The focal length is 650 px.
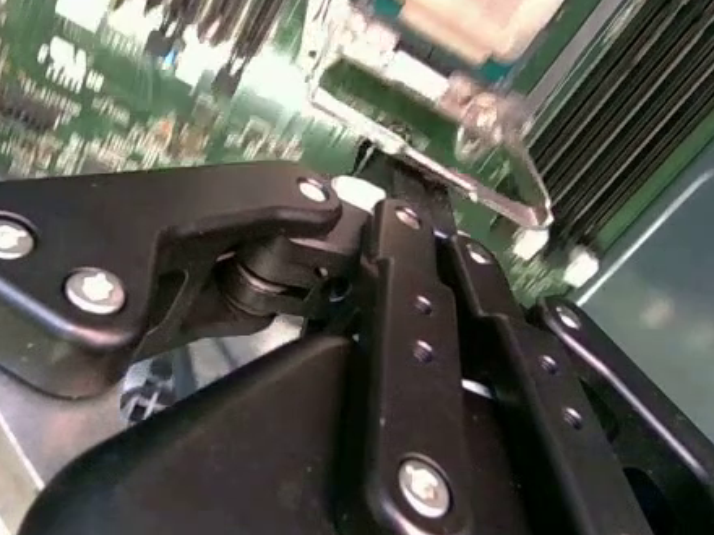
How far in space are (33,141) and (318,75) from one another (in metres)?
0.10

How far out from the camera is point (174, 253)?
3.67 inches

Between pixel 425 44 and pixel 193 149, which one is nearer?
pixel 425 44

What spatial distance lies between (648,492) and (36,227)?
0.329 feet

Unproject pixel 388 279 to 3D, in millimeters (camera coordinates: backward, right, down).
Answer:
(-99, 5, 2)

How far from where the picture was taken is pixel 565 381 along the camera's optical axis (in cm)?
9.7

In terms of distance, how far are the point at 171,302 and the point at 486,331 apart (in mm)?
51

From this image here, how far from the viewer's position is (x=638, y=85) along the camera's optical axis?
18.8cm

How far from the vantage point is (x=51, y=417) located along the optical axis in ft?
0.23

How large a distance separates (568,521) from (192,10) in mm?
160

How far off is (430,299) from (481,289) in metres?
0.02

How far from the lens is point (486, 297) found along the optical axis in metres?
0.12

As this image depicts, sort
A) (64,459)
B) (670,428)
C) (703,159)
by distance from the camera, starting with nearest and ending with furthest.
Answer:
(64,459)
(670,428)
(703,159)

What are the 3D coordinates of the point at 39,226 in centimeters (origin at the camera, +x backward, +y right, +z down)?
(-7.6, -3.8, -0.5)

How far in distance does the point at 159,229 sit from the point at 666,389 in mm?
147

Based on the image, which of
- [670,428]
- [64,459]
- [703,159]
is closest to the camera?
[64,459]

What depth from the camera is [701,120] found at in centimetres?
19.3

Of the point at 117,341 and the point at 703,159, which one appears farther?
the point at 703,159

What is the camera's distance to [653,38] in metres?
0.18

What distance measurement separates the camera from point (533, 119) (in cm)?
19.5

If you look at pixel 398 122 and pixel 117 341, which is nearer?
pixel 117 341

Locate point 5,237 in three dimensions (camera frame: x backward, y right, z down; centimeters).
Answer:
(-7.2, -4.0, -0.3)

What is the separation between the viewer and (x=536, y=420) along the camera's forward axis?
87mm
